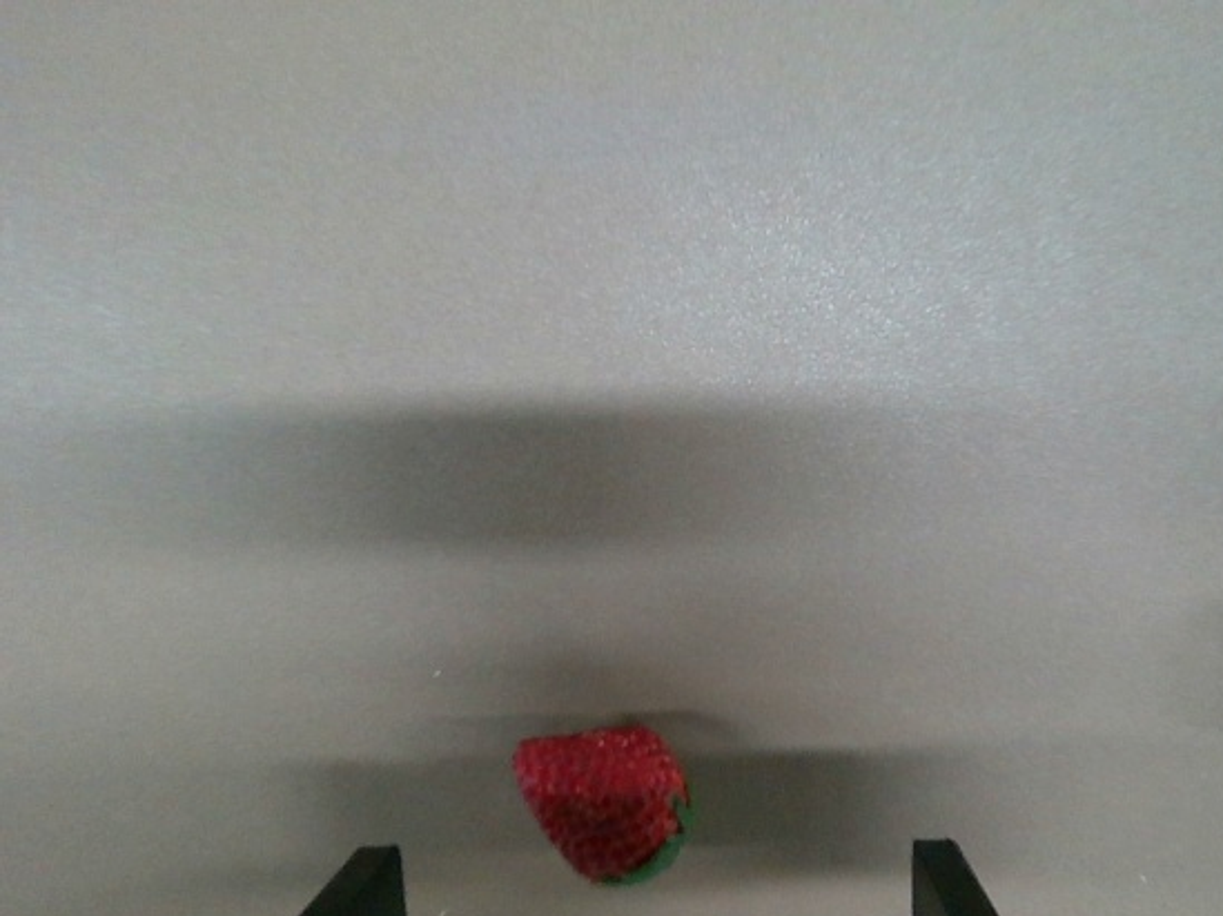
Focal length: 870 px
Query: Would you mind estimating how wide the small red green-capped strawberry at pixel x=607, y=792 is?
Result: 3.2cm
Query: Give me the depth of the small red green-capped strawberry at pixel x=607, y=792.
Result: 17.7cm
